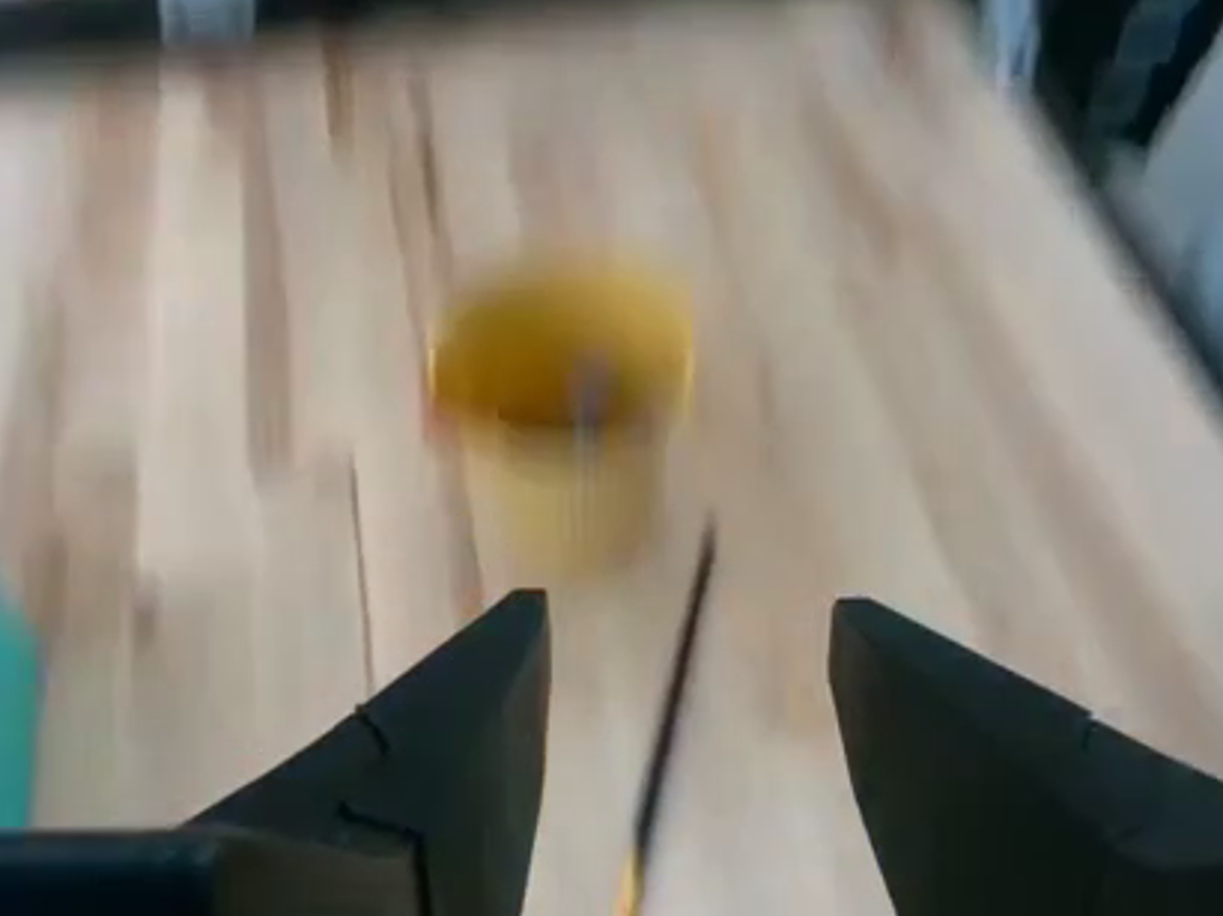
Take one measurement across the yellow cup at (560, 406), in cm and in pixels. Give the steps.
Real span ≈ 11.0 cm
Edge pixels: (560, 264), (560, 571)
Span in pixels = 571 - 264 = 307 px
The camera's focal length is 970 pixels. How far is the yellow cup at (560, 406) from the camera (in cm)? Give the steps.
Distance = focal length * real span / span in pixels = 970 * 11.0 / 307 = 34.8 cm
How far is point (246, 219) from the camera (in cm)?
47.2
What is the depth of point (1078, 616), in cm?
36.5
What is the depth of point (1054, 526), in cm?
38.5
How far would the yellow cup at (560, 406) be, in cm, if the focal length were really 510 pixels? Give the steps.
Distance = focal length * real span / span in pixels = 510 * 11.0 / 307 = 18.3 cm
